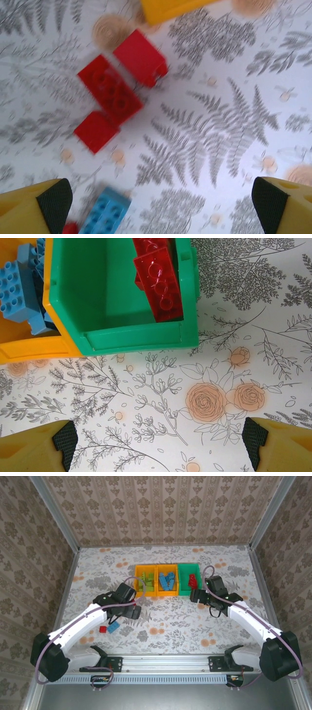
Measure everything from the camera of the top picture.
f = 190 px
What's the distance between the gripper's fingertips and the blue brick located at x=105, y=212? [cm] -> about 12 cm
